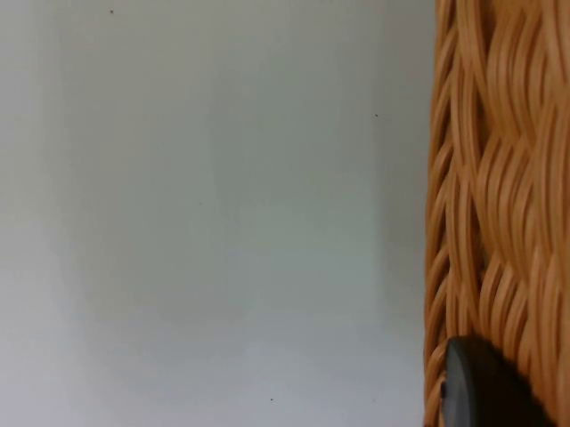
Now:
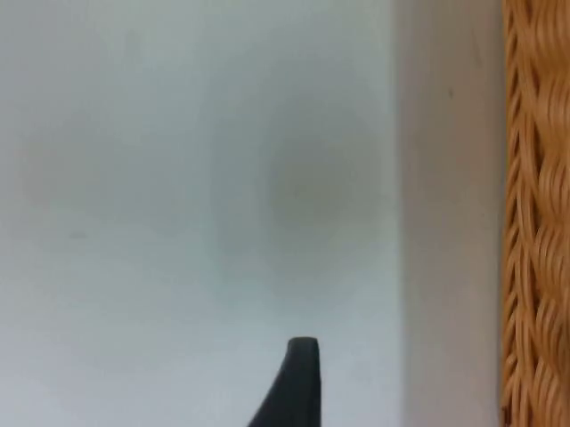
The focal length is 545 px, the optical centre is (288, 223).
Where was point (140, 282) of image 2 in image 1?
out of view
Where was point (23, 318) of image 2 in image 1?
out of view
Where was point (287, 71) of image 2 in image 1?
out of view
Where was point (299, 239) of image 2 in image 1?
out of view
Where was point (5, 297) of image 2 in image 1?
out of view
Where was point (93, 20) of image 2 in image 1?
out of view
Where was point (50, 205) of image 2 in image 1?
out of view
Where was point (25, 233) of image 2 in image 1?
out of view
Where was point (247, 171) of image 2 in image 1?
out of view
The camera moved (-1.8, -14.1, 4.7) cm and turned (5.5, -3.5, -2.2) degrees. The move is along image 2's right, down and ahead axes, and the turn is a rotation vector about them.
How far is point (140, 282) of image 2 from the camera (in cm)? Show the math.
In image 1: out of view, so can't triangulate
Depth by eye ≈ 19.3 cm
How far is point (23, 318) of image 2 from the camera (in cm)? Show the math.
In image 1: out of view, so can't triangulate
Depth by eye ≈ 18.3 cm
